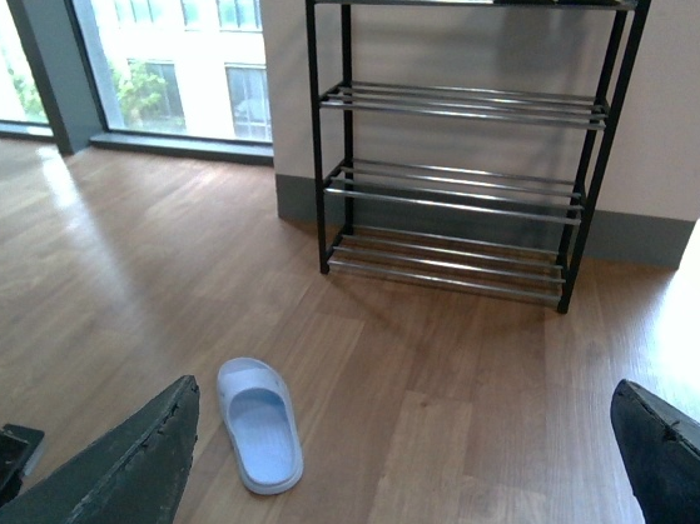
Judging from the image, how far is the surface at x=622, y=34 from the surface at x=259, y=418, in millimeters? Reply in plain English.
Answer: Around 913 mm, point to point.
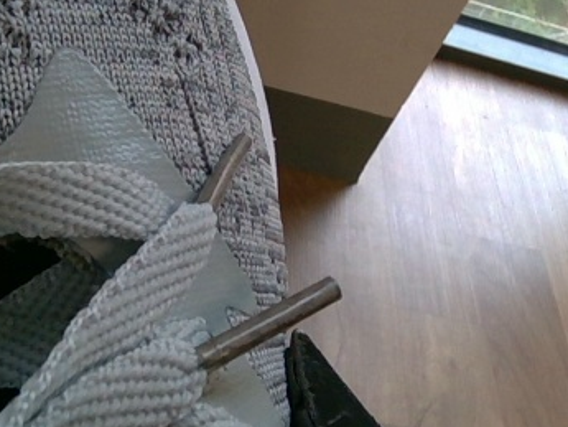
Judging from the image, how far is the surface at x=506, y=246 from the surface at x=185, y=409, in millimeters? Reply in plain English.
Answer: Around 1028 mm, point to point.
